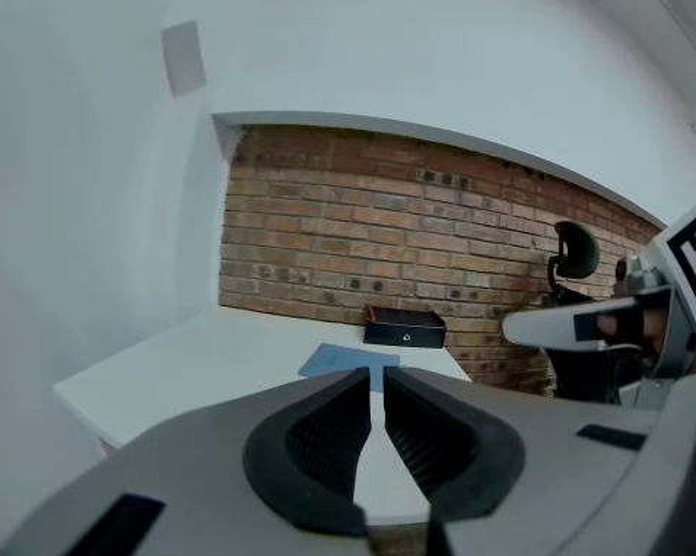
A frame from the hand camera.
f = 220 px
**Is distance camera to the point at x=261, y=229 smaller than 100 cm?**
yep

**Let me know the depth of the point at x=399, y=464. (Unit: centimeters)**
25.4 cm

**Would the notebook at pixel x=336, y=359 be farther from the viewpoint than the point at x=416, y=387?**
yep

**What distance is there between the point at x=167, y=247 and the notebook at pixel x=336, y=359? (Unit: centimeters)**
56.5 cm

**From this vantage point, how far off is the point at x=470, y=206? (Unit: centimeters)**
70.6 cm

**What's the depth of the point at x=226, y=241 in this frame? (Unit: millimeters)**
766 mm

